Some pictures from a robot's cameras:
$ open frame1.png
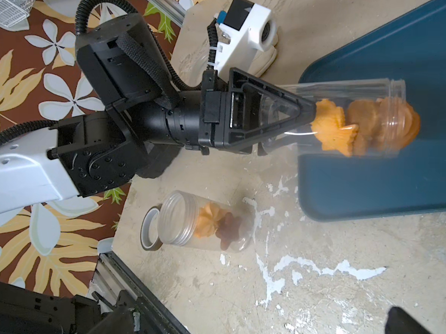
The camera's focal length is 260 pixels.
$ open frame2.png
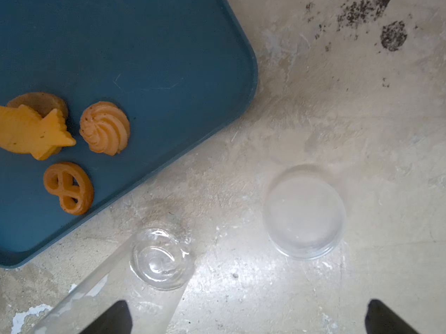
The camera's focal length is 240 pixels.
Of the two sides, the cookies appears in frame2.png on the left.
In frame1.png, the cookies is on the right.
